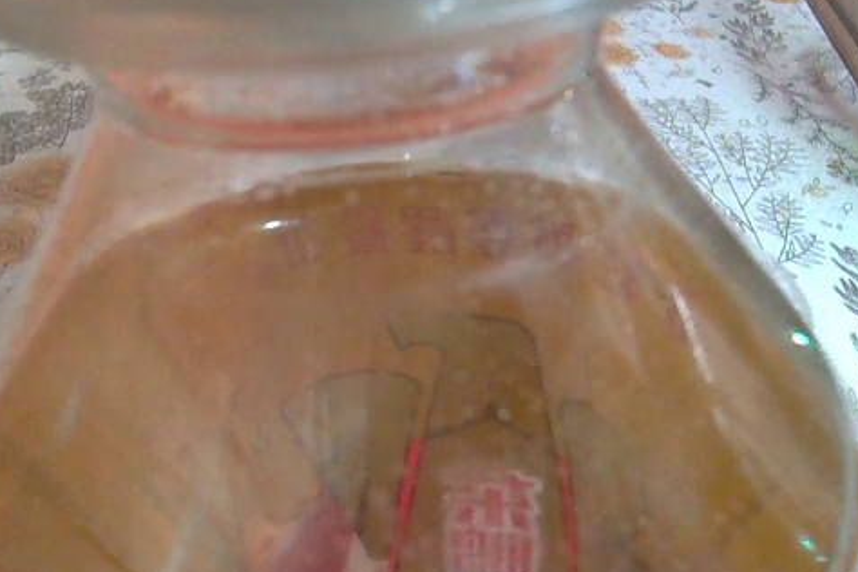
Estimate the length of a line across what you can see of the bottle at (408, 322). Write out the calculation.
True span ≈ 28.3 cm
Opposite edges: (0, 322), (804, 322)
Span in pixels = 804 − 0 = 804 px
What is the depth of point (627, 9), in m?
0.461
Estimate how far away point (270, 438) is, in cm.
17.9
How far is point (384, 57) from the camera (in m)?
0.329
